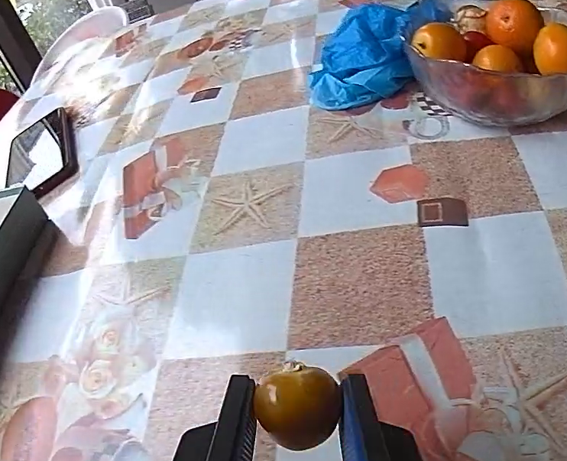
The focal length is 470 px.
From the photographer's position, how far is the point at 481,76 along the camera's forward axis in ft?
0.727

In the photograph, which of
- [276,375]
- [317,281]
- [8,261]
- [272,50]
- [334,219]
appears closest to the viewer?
[276,375]

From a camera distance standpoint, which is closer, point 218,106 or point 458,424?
point 458,424

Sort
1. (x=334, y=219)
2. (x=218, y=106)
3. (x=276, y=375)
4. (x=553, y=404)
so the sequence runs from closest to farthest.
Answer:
(x=276, y=375), (x=553, y=404), (x=334, y=219), (x=218, y=106)

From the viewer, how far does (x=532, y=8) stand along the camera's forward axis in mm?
242

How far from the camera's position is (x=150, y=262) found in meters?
0.263

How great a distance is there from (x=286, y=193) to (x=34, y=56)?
1.413m

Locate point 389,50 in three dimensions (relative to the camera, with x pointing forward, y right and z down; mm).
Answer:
(298, 71, -123)

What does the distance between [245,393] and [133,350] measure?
13.7 centimetres

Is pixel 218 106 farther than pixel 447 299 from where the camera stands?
Yes

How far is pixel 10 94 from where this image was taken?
3.330 ft

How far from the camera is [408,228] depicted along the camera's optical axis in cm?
22.5

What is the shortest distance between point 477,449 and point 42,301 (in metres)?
0.259

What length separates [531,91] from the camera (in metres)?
0.220

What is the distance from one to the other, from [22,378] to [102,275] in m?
0.079

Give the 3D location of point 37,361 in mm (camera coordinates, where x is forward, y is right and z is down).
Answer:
(235, -142, 72)

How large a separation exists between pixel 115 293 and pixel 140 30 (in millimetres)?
498

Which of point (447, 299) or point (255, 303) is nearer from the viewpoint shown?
point (447, 299)

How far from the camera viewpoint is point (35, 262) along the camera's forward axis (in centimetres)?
30.2

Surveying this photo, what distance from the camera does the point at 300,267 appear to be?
0.228m

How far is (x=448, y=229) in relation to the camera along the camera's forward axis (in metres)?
0.218

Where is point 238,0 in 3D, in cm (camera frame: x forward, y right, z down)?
(58.4, -6.2, -31.4)

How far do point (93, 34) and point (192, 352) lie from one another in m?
1.392
